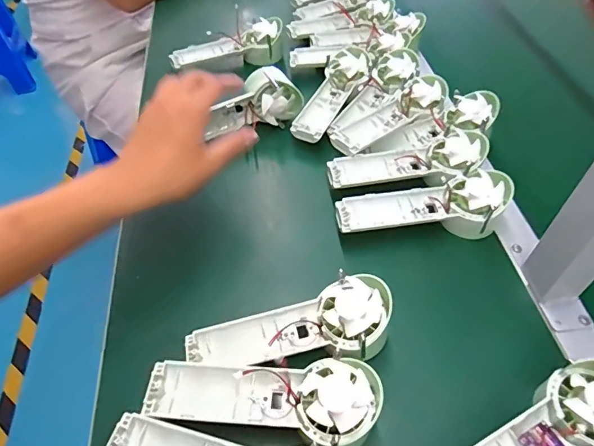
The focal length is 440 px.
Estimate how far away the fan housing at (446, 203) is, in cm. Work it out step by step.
Edge pixels: (339, 231), (514, 193)
Physical size ≈ 18.7 cm
Size in the image = √((514 − 339)² + (231 − 193)²) = 179 px
Distance = focal length × physical size ÷ size in the image = 440 × 18.7 ÷ 179 = 46.0 cm
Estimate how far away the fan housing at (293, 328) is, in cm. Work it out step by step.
Edge pixels: (186, 336), (386, 326)
Physical size ≈ 16.7 cm
Size in the image = √((386 − 186)² + (336 − 326)²) = 200 px
Distance = focal length × physical size ÷ size in the image = 440 × 16.7 ÷ 200 = 36.7 cm
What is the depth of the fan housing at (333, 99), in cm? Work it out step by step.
Edge pixels: (363, 49), (294, 136)
Physical size ≈ 14.8 cm
Size in the image = √((363 − 294)² + (136 − 49)²) = 111 px
Distance = focal length × physical size ÷ size in the image = 440 × 14.8 ÷ 111 = 58.7 cm
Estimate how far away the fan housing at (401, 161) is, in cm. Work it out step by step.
Edge pixels: (328, 182), (489, 145)
Physical size ≈ 18.4 cm
Size in the image = √((489 − 328)² + (182 − 145)²) = 165 px
Distance = focal length × physical size ÷ size in the image = 440 × 18.4 ÷ 165 = 49.1 cm
